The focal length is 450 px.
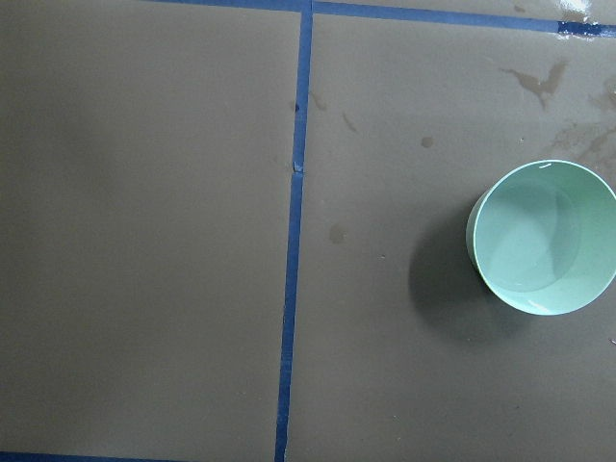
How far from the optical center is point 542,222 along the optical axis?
37.7 centimetres

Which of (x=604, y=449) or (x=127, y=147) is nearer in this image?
(x=127, y=147)

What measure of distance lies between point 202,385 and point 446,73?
331mm

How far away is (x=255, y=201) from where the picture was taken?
1.220 feet

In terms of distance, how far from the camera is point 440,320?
38.3cm

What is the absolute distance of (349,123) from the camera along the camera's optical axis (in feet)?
1.217

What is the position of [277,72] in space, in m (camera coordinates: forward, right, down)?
(0.366, -0.025, -0.132)

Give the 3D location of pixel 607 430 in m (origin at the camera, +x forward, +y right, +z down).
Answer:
(0.394, 0.265, 0.175)

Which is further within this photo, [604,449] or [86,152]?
[604,449]

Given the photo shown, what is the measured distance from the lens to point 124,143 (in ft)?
1.198

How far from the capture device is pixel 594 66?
0.375 meters

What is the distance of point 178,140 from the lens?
36.7 centimetres

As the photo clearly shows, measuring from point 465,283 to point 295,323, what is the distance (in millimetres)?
148

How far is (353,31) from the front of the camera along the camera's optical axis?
36.6cm

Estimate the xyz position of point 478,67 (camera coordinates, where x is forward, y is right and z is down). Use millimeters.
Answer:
(372, 142, -138)

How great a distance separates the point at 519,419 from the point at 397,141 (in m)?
0.264

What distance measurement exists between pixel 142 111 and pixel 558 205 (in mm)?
353

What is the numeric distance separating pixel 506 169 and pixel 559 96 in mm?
75

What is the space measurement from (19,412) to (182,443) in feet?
0.455

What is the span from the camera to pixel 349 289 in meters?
0.379

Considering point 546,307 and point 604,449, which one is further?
point 604,449
